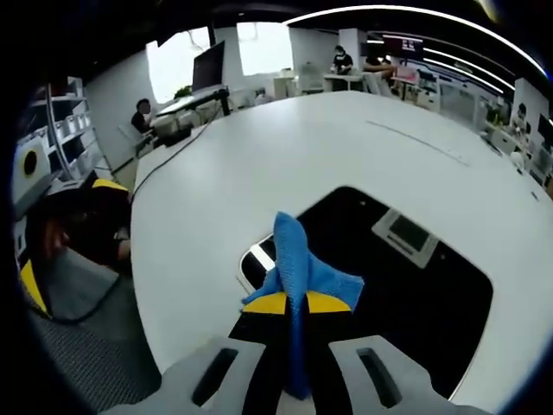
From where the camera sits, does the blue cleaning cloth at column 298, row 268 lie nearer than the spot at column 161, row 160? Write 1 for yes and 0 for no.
1
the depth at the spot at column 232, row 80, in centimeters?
381.1 cm.
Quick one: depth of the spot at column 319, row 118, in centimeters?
44.9 cm.
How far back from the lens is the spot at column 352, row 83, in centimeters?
306.2 cm.
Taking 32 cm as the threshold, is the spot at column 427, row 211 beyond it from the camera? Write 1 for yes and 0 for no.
0
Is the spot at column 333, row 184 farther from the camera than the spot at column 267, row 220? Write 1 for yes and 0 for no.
1
